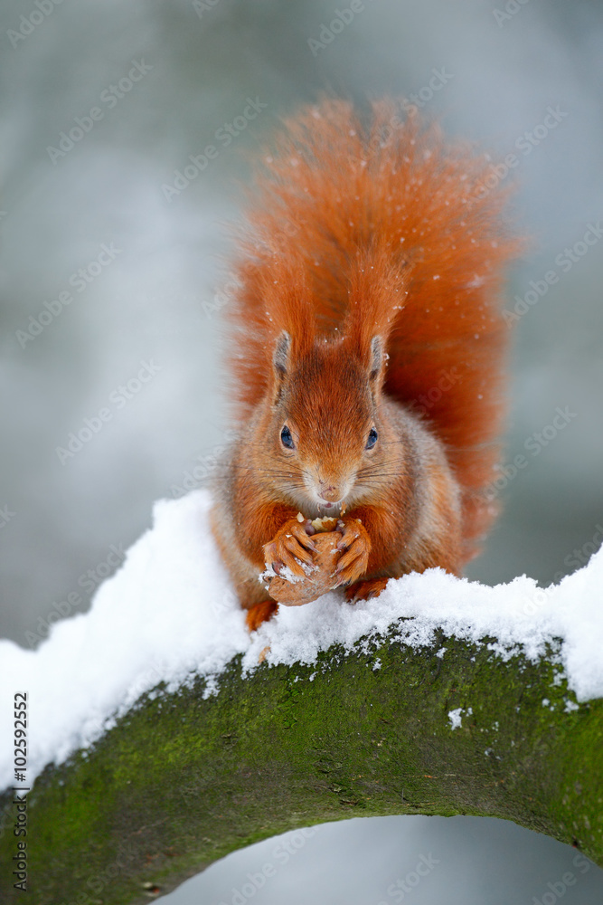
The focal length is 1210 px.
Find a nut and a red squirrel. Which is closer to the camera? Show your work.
Nut: at (314, 577), depth ≈ 36.7 cm
Red squirrel: at (363, 353), depth ≈ 40.7 cm
Comparison: 36.7 < 40.7
Answer: nut
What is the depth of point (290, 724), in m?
0.35
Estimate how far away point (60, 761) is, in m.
0.40
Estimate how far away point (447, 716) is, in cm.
31.7
